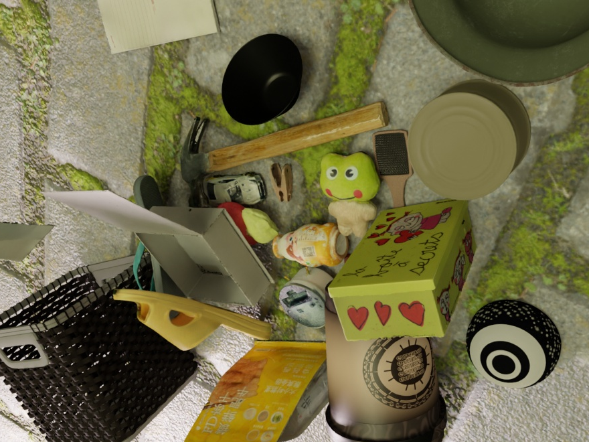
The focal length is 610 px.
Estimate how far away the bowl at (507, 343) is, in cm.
79.9
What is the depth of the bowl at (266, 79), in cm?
81.3
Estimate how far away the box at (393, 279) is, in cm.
72.7
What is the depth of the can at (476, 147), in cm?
71.5
